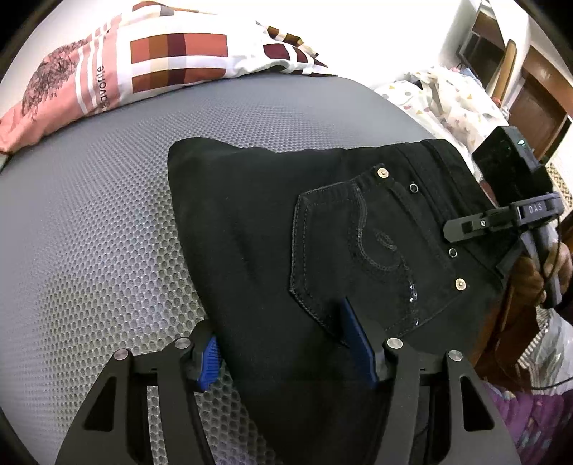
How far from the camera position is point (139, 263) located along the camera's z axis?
0.125 m

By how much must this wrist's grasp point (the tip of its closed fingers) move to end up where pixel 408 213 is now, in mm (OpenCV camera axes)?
(88, -55, 12)

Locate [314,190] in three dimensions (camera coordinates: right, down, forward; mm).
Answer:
(17, -31, 133)

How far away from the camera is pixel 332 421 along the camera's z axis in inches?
2.99

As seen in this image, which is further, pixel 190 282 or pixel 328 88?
pixel 328 88

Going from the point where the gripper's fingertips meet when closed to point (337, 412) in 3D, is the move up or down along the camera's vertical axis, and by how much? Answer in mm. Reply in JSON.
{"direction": "down", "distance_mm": 46}

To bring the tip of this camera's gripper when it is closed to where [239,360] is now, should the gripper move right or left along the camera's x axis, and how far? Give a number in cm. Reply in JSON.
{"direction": "left", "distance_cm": 2.1}

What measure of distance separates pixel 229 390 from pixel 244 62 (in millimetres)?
463

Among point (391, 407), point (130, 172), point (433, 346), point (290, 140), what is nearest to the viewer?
point (391, 407)

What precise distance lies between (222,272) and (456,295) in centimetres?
15.2

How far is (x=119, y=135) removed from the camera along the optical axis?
191mm

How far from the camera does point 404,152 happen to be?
0.159 m

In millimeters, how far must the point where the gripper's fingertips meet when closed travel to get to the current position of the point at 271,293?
28

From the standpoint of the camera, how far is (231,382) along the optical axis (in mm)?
100

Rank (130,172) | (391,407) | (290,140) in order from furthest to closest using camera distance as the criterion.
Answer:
(290,140) > (130,172) > (391,407)

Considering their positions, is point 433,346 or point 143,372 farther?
point 433,346

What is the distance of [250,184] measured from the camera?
0.120 meters

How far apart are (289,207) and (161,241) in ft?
0.304

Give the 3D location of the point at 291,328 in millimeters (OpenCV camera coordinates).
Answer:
(2, 41, 99)

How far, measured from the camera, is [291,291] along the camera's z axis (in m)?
0.108

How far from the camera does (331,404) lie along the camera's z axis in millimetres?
81

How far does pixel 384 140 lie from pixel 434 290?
0.269m

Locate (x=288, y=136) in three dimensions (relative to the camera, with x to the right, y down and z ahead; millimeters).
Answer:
(1, -123, 238)

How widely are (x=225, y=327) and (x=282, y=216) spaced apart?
66 millimetres

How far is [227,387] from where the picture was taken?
9.8cm

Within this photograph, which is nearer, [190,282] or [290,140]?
[190,282]

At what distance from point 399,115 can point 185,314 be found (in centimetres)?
55.0
